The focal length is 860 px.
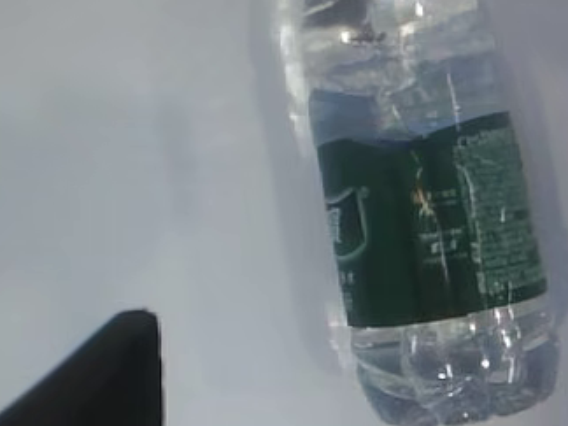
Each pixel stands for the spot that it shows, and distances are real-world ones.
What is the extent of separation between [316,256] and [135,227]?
6.2 centimetres

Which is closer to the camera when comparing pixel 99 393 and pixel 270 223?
pixel 99 393

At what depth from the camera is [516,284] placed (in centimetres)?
23.3

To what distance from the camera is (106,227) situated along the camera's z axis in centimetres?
30.1

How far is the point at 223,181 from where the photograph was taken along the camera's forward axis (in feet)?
0.97

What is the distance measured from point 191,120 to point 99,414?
0.21 meters

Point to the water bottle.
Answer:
(416,183)

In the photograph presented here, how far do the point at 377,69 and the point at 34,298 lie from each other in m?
0.15

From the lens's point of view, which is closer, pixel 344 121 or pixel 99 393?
pixel 99 393

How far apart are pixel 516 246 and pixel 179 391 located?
12.8 centimetres

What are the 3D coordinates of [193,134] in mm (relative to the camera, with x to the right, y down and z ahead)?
(-31, -27, 297)

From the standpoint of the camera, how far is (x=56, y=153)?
0.30 meters

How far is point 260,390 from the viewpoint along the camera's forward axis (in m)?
0.30

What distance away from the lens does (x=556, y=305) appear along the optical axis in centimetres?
28.4

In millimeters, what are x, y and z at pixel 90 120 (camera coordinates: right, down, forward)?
(-66, -32, 301)

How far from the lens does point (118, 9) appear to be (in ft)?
0.98

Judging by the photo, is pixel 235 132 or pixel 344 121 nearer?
pixel 344 121

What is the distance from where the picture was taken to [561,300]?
0.932 feet
